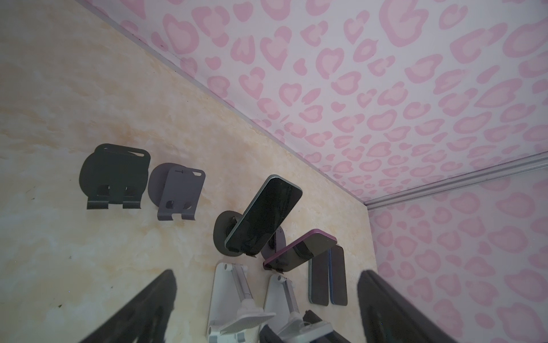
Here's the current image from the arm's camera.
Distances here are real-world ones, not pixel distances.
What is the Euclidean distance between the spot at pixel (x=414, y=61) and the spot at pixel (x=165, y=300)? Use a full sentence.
The spot at pixel (x=414, y=61) and the spot at pixel (x=165, y=300) are 55.1 cm apart.
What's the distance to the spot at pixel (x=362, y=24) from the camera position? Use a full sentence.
In camera coordinates, the spot at pixel (x=362, y=24) has a depth of 36.3 cm.
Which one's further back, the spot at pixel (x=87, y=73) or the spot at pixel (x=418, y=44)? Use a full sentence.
Given the spot at pixel (x=87, y=73) and the spot at pixel (x=418, y=44), the farther one from the lens is the spot at pixel (x=418, y=44).
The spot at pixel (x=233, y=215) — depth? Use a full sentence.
The spot at pixel (x=233, y=215) sits 40.4 cm from the camera.
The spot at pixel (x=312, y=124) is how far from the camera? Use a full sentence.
In camera coordinates, the spot at pixel (x=312, y=124) has a depth of 56.4 cm.
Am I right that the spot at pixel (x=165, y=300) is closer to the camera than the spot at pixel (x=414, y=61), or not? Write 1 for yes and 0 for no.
1
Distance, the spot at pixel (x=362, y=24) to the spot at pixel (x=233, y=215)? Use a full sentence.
The distance from the spot at pixel (x=362, y=24) to the spot at pixel (x=233, y=215) is 43.2 cm.
